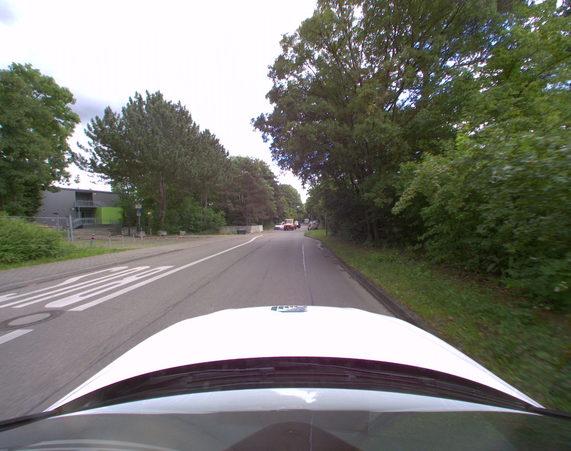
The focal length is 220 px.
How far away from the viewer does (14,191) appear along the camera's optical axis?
2016cm

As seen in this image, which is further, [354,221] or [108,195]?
[108,195]

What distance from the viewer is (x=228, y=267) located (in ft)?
25.4

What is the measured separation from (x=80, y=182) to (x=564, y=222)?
46.1 metres

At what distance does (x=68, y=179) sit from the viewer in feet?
101

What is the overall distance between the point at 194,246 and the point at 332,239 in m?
9.35

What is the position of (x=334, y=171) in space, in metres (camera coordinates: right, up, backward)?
(3.41, 3.70, -15.30)

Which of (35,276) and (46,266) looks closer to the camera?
(35,276)

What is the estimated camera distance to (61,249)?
9.76m

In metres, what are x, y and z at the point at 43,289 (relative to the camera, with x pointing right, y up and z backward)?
(-5.88, -1.54, -5.45)

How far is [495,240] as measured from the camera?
343 cm

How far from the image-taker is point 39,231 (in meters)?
9.34

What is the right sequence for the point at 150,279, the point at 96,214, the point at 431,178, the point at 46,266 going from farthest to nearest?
the point at 96,214, the point at 46,266, the point at 150,279, the point at 431,178

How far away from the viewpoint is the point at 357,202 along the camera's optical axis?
11.2 metres

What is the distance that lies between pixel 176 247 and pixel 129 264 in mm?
5376

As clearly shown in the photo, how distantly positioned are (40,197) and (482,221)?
48106mm

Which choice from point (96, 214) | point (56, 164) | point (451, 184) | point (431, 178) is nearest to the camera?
point (431, 178)

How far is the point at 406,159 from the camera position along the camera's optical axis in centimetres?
627

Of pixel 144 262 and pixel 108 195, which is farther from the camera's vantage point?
pixel 108 195

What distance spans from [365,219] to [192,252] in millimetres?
9036

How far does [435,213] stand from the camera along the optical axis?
512cm

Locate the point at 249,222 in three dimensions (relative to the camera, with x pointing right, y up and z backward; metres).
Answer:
(-6.28, 0.53, -38.34)

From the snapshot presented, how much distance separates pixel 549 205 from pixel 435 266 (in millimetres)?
2679
